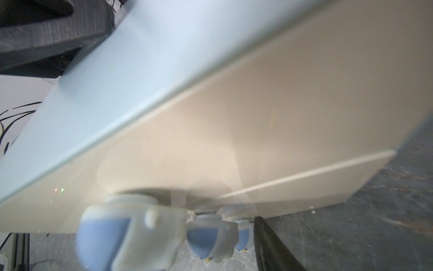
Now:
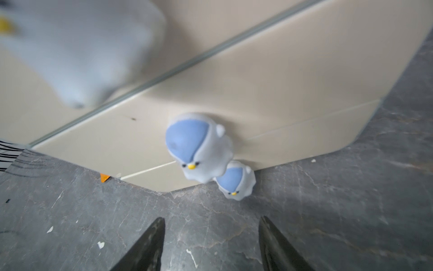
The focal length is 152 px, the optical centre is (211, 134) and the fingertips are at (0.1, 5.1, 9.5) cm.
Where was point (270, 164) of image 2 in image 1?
[274, 217]
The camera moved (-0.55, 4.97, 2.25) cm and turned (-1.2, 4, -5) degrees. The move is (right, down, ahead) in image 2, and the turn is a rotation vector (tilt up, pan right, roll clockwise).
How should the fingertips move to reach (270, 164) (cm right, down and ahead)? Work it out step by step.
Match in image 1: (274, 217)
Lens distortion: small, but non-square pixels can throw off triangulation
Depth ~ 12.2 cm
Right of the camera ~ 4.7 cm
Down from the camera ~ 2.2 cm
From the fingertips = (right, down, depth) - fingertips = (4.7, 2.2, 12.2) - (0.1, 5.1, 9.5) = (4.6, -2.9, 2.7) cm
Between the fingers? no
